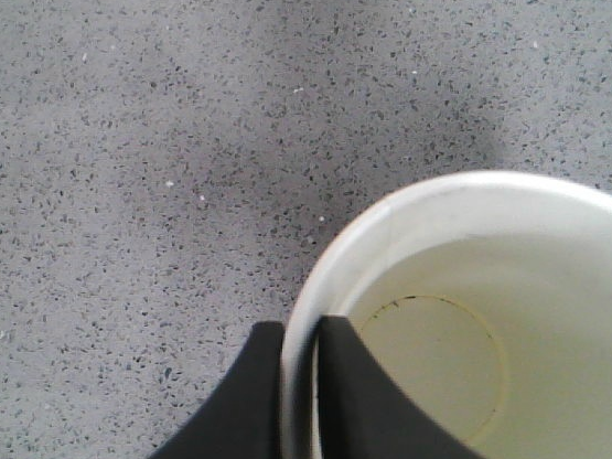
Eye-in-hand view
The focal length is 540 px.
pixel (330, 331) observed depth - 10.9 centimeters
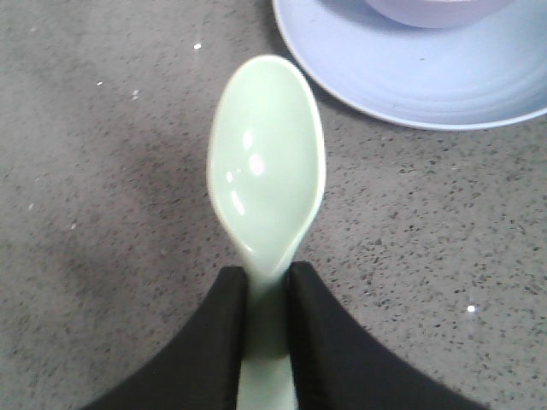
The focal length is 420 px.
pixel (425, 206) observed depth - 25.2 centimeters
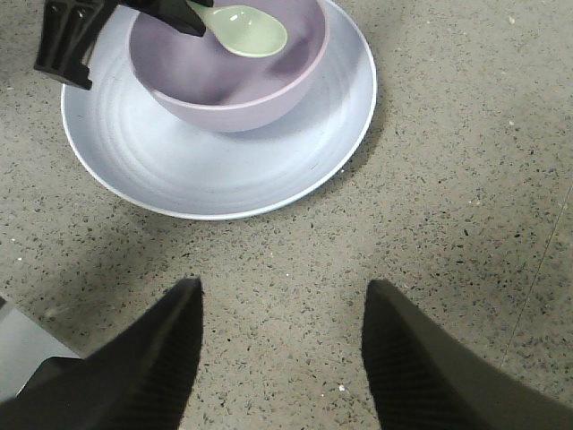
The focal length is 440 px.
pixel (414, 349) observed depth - 8.5 centimeters
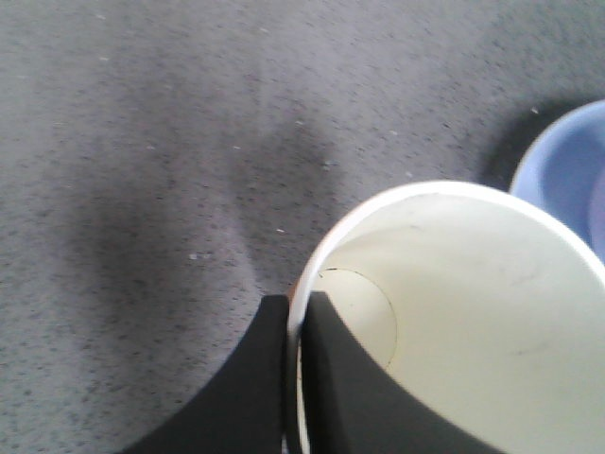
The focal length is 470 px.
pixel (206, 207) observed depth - 30.5 centimeters
